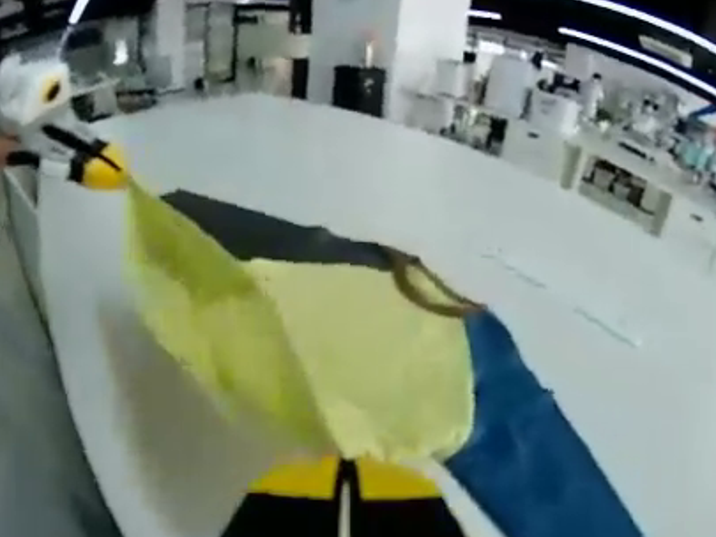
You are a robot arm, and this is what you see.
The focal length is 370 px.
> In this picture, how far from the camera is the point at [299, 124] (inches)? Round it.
46
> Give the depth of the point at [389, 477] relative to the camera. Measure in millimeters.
90
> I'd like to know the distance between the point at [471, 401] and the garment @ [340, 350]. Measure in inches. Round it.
5
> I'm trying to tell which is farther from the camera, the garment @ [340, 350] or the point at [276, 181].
point at [276, 181]
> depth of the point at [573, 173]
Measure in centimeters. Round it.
260
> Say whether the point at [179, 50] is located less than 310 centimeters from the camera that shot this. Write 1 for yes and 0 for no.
0
